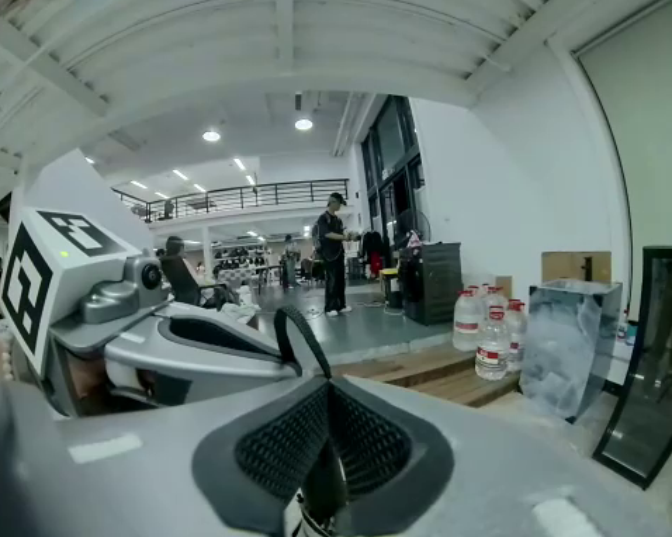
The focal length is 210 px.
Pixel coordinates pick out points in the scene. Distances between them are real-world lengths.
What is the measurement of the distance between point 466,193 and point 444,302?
4.283 feet

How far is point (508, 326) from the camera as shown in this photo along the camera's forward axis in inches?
49.45

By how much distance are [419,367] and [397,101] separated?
480.7 cm

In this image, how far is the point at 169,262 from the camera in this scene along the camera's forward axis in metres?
2.101

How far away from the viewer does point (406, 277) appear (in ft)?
7.618

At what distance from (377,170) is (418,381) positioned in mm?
5357

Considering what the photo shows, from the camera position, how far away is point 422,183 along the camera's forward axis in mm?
3713

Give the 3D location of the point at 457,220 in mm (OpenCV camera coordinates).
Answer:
(1513, -605, 2436)

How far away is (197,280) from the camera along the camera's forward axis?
2.184m

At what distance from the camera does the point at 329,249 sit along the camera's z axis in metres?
2.897

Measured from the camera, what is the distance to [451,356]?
1.537m

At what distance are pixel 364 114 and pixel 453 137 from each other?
3.472 metres

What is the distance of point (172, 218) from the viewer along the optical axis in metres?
5.688

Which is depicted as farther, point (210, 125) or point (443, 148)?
point (210, 125)

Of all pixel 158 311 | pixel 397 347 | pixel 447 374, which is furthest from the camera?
pixel 397 347

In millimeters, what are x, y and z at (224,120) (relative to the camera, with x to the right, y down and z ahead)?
(-2820, -3818, 4426)

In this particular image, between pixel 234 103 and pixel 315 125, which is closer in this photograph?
pixel 234 103

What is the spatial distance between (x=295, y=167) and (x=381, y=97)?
11.098ft

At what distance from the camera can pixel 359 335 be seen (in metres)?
2.055

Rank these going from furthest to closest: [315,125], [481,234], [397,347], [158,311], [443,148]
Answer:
[315,125], [443,148], [481,234], [397,347], [158,311]

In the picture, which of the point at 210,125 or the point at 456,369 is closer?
the point at 456,369

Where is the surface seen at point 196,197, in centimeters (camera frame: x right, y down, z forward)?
(-440.4, -227.2, 582.3)

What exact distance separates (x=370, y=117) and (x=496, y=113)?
13.695ft
